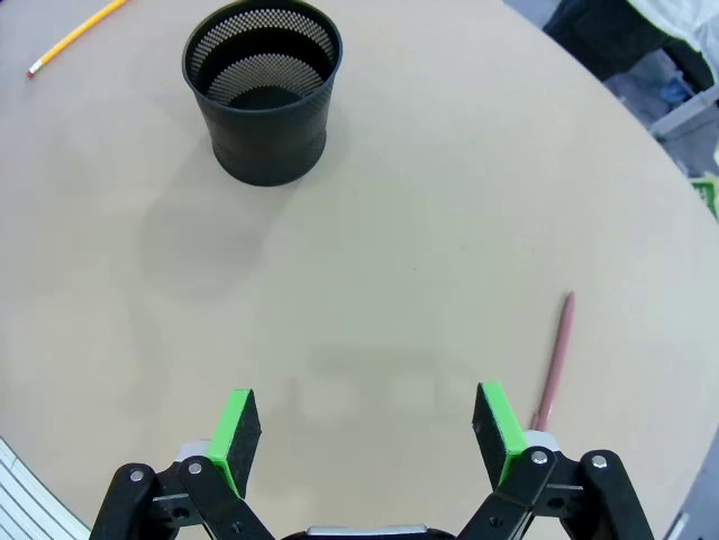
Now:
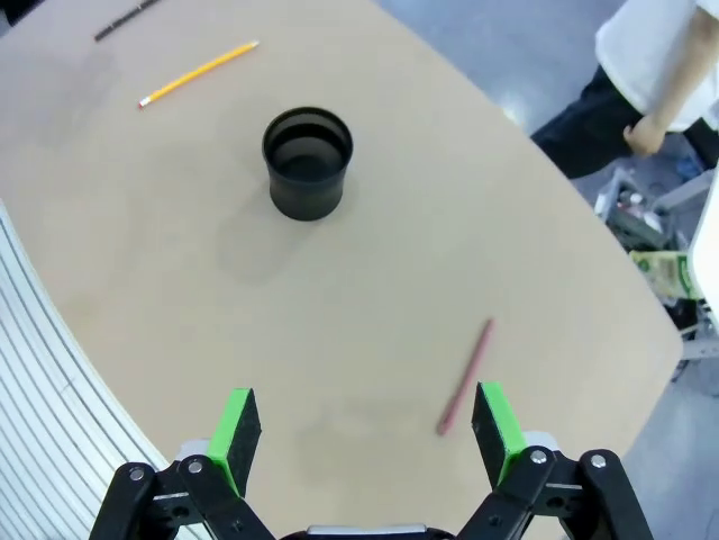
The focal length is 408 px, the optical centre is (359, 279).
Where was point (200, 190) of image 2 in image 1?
[112, 168]
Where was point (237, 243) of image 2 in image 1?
[175, 238]
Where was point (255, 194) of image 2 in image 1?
[194, 156]
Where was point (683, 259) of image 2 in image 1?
hidden
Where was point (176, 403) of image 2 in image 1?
hidden
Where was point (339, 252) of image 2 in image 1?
[337, 226]
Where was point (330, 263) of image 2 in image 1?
[326, 246]
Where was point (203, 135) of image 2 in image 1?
[112, 90]
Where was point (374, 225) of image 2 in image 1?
[384, 177]
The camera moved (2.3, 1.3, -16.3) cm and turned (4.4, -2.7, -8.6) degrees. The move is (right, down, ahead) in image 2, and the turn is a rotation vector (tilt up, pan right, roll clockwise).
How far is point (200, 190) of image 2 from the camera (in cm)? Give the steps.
Same point in image 1: (112, 168)
Lens distortion: too large to triangulate
Estimated depth ≈ 43.5 cm
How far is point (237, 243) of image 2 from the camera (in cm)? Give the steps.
Same point in image 1: (175, 238)
Lens distortion: too large to triangulate
Estimated depth ≈ 42.9 cm
